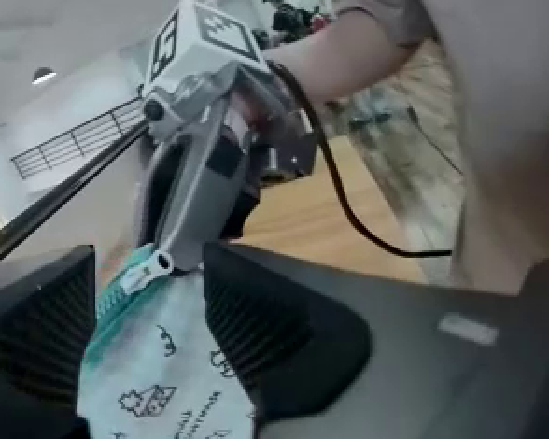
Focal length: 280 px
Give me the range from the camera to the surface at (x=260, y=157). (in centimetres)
Depth: 21.2 centimetres.
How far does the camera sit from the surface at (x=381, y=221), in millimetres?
The depth is 674 millimetres.
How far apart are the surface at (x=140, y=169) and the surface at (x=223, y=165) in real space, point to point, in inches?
The distance is about 44.7 inches.
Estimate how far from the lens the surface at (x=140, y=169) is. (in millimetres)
Close to 1139 millimetres.
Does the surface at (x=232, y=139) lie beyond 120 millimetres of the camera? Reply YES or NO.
YES.
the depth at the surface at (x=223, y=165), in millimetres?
Roughly 157 millimetres.
